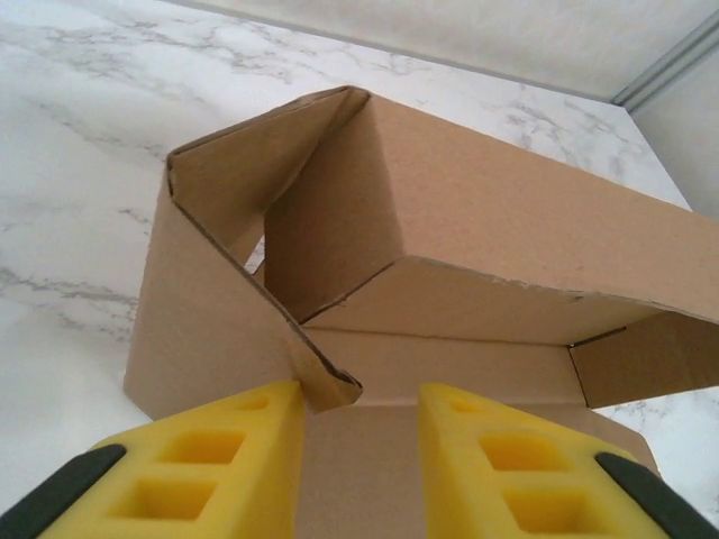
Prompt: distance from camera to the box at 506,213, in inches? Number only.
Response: 4

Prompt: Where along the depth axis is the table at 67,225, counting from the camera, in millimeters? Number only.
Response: 220

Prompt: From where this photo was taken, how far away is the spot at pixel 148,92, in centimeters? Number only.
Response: 28

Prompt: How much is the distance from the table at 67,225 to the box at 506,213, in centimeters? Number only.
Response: 21

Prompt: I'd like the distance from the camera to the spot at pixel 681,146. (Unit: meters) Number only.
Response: 0.66

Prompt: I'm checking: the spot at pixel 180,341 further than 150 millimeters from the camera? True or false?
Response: False

